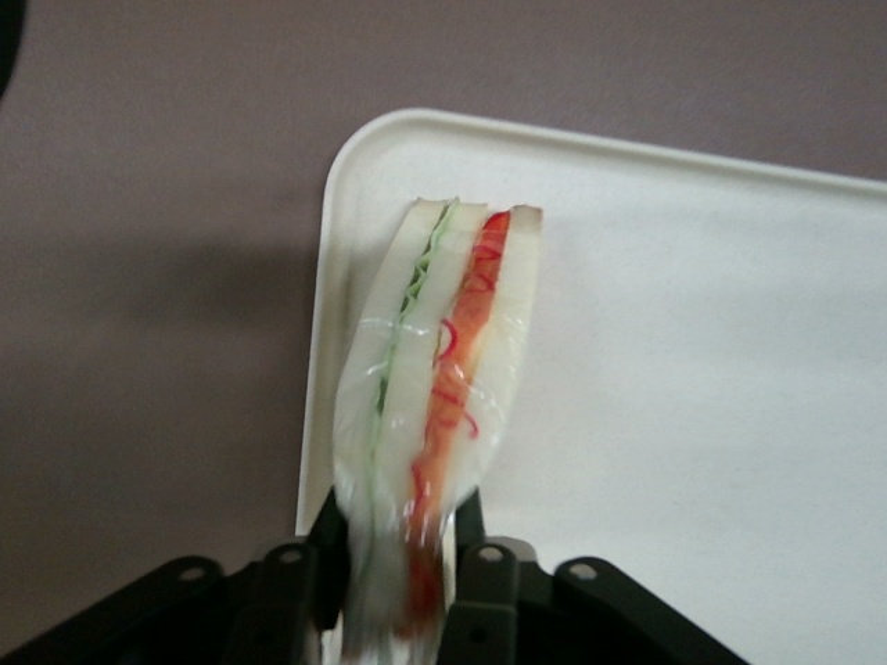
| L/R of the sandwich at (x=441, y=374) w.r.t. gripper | right |
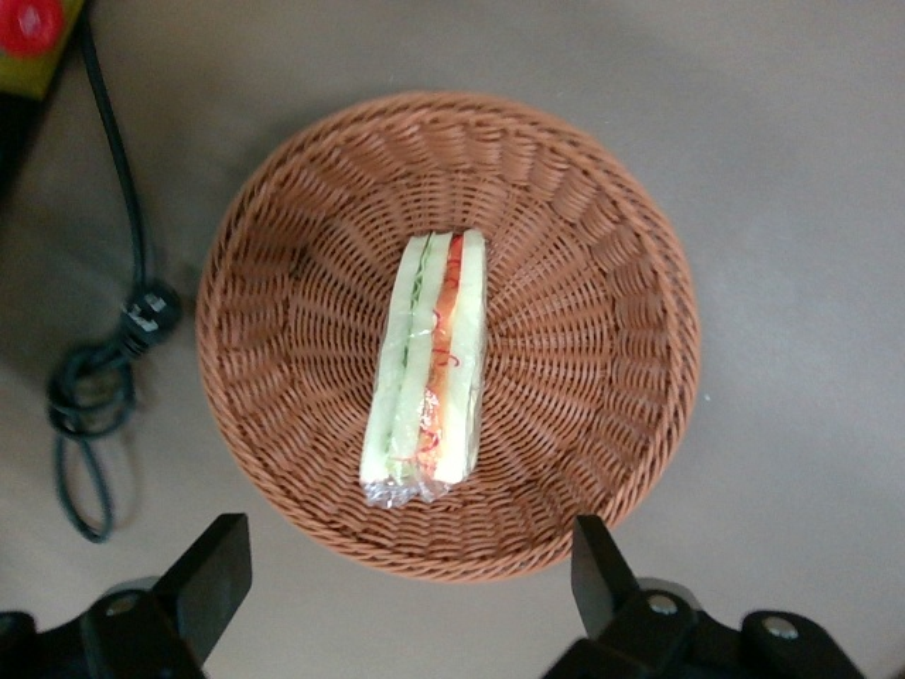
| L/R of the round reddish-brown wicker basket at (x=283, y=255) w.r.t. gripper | left |
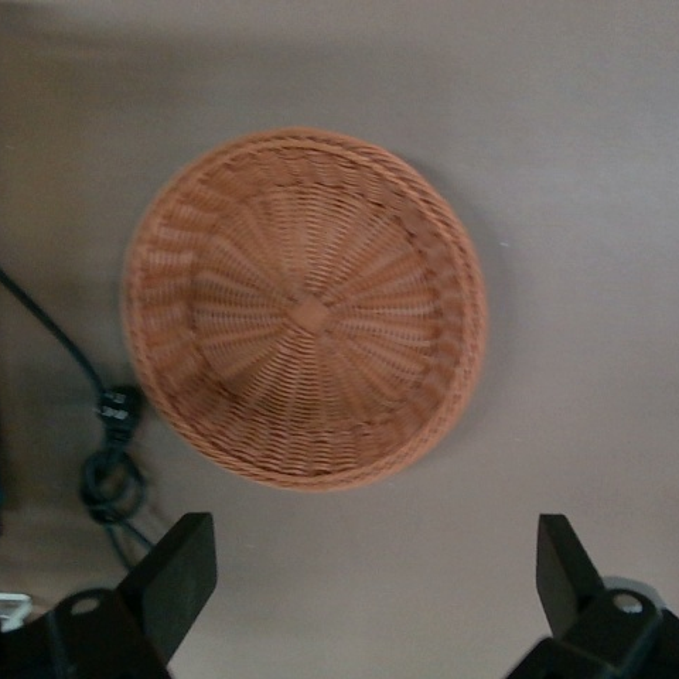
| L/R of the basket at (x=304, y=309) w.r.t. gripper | left |
